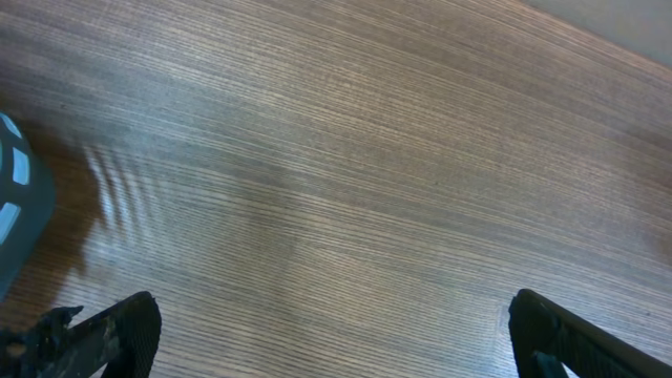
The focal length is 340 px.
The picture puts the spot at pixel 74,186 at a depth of 21.8 cm.
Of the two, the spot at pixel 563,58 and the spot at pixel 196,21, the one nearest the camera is the spot at pixel 196,21.
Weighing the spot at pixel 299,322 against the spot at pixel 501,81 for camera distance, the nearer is the spot at pixel 299,322.
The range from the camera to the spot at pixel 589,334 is 6.9 cm.
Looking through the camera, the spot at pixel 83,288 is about 20.7 cm away.
